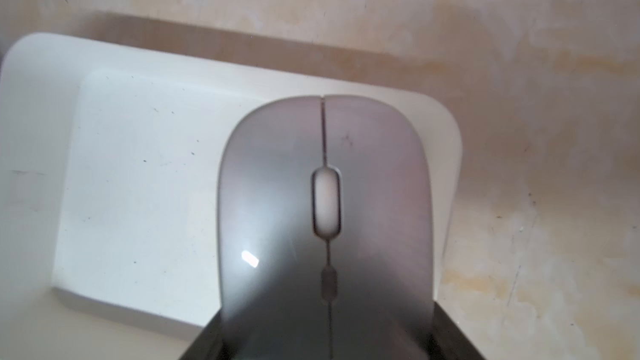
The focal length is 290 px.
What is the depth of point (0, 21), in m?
0.22
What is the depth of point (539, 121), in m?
0.18
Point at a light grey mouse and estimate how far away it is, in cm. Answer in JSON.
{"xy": [302, 280], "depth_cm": 6.8}
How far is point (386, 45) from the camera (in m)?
0.19
